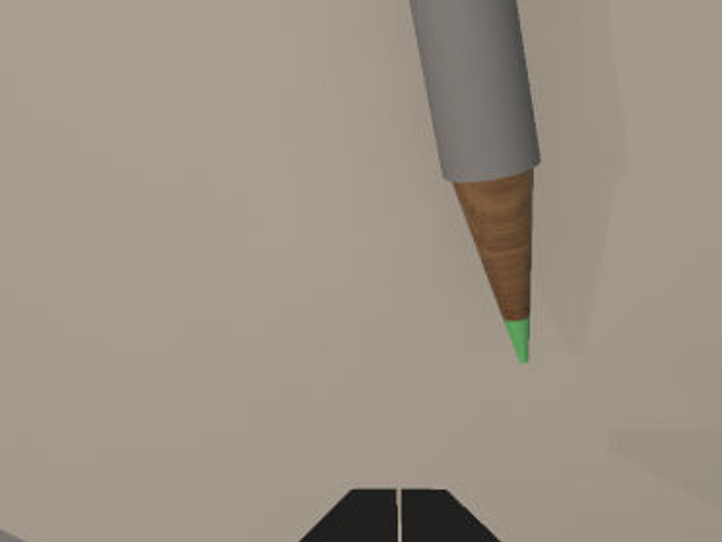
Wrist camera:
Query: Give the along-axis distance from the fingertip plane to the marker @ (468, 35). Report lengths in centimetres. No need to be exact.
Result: around 2 cm
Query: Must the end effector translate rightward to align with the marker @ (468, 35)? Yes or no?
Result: yes
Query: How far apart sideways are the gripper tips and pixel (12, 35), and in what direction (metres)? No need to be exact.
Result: left: 0.07 m
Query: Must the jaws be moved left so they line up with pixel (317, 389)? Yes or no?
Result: yes
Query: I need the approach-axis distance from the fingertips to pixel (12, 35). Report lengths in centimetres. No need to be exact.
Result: around 4 cm
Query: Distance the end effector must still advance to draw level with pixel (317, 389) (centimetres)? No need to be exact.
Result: around 4 cm
